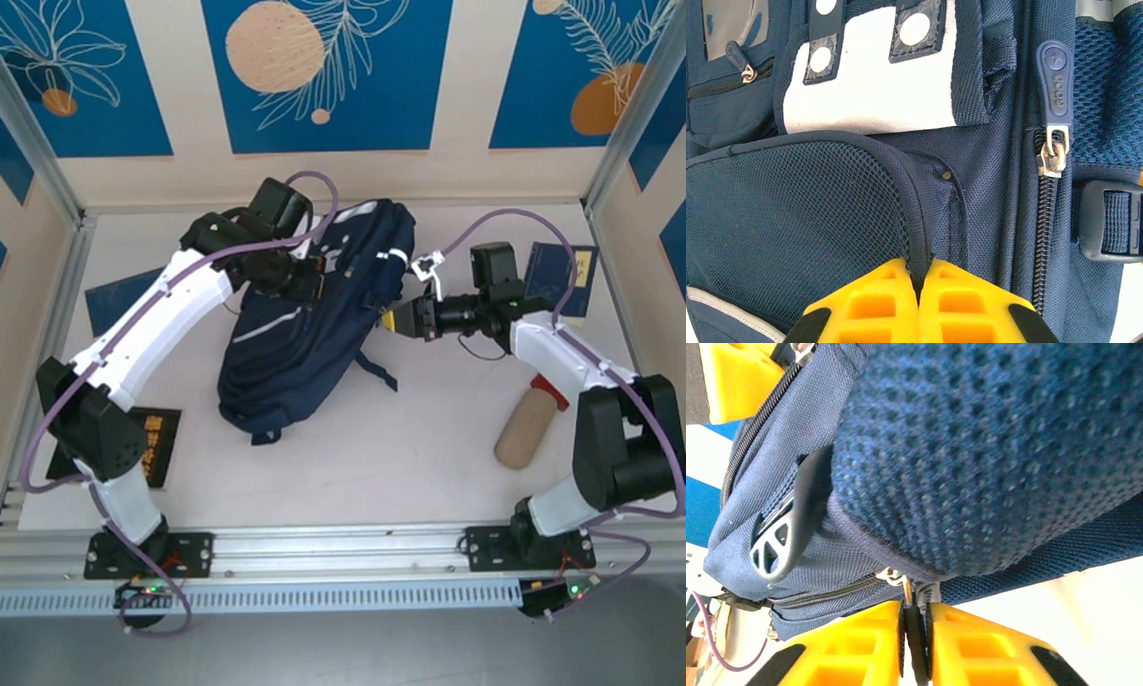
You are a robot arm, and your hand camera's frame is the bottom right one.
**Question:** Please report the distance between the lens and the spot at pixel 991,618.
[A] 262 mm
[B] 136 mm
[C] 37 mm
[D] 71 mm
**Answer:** A

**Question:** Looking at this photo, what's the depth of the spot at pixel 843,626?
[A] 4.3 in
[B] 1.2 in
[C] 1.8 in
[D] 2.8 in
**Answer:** D

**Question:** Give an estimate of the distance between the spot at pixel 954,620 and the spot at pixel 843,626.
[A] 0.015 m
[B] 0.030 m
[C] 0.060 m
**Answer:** B

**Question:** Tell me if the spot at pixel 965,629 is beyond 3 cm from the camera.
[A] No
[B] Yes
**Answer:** B

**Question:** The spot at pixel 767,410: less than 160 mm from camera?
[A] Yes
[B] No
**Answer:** A

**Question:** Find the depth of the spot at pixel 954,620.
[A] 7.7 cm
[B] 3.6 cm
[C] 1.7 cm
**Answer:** A

